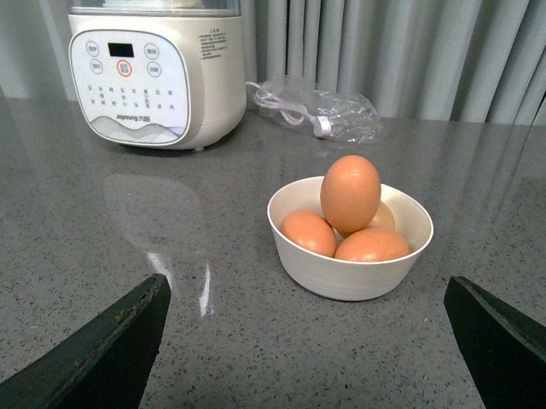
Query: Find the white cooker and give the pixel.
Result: (153, 77)
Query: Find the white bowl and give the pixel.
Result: (341, 273)
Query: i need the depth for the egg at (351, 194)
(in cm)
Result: 22.8
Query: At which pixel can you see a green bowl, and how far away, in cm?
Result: Not in this picture.
